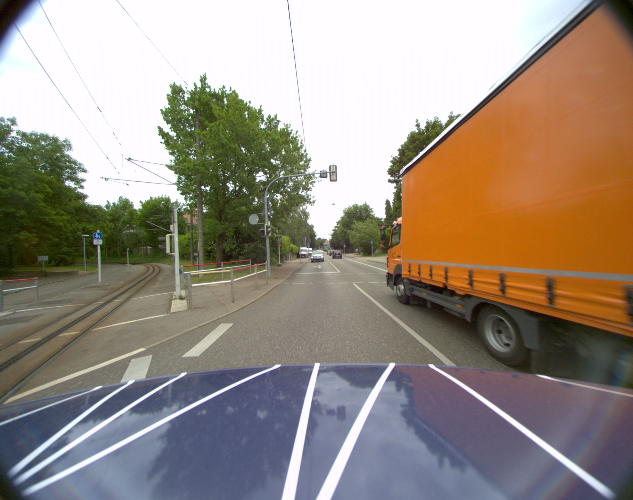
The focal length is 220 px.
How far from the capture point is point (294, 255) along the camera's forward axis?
153ft

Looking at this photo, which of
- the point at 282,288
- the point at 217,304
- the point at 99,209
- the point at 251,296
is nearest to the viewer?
the point at 217,304

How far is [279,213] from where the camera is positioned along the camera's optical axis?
63.3ft

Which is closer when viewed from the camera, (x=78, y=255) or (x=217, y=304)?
(x=217, y=304)

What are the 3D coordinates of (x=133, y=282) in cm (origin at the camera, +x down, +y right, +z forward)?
(197, -1208, 1458)

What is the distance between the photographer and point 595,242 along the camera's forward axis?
177 centimetres

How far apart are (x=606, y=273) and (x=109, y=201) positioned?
268ft

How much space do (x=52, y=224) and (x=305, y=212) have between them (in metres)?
44.1

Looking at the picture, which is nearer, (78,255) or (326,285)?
(326,285)

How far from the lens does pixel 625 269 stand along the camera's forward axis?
1.59 m

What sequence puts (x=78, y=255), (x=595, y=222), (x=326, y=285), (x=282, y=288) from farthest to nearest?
1. (x=78, y=255)
2. (x=326, y=285)
3. (x=282, y=288)
4. (x=595, y=222)

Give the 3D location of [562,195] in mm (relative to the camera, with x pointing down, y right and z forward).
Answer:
(-511, 2191, 1994)

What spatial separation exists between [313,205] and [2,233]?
2371 cm

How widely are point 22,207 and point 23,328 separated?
61.0 ft

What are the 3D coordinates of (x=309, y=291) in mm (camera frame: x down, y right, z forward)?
(1567, -324, 8977)

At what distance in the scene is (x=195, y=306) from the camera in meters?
6.68

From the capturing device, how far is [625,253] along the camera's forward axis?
1.59 m

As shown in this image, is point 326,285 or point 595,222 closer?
point 595,222

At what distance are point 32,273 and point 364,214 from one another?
238ft

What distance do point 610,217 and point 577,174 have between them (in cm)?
44

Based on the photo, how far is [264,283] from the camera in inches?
445

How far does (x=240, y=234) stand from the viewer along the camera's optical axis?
26683 millimetres

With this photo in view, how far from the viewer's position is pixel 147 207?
41872mm
